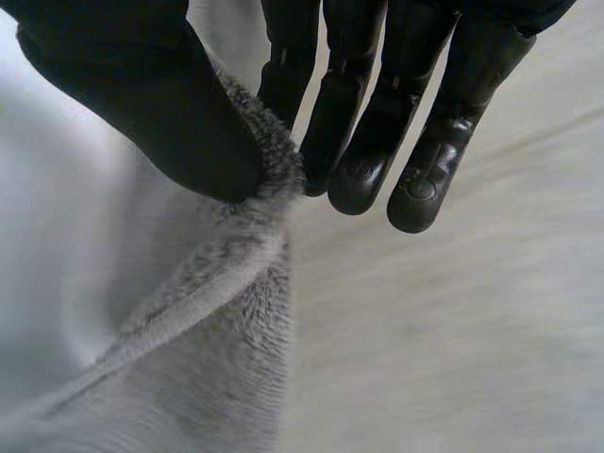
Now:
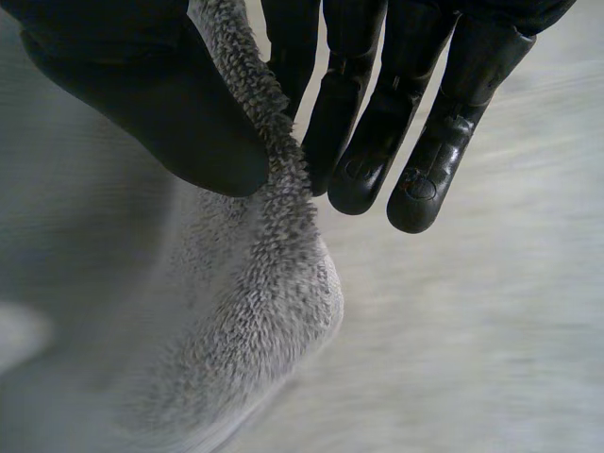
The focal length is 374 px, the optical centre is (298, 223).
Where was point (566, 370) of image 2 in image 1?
out of view
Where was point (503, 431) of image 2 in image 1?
out of view
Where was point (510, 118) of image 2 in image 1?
out of view
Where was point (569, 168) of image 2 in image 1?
out of view
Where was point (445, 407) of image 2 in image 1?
out of view
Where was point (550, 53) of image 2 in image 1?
out of view
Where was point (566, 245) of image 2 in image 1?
out of view
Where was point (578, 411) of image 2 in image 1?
out of view
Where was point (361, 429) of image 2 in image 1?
out of view
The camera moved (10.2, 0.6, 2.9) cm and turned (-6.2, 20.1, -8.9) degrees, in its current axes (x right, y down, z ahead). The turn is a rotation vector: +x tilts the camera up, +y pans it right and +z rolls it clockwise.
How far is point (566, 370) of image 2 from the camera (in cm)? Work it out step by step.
Same point in image 1: out of view, so can't triangulate
Depth: about 57.4 cm
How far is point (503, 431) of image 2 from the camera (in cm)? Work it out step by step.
Same point in image 1: out of view, so can't triangulate
Depth: about 52.9 cm
